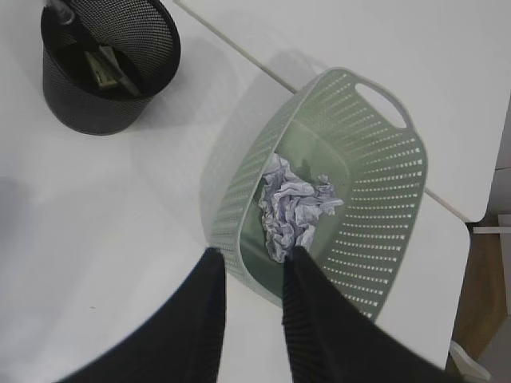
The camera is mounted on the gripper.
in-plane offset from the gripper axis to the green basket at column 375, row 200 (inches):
right 5, then down 5
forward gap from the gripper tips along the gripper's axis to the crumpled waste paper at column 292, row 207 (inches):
9
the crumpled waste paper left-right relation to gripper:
right
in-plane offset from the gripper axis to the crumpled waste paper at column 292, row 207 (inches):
right 2, then down 4
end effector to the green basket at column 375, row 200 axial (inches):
10
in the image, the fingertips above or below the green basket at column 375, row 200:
below
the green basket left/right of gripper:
right
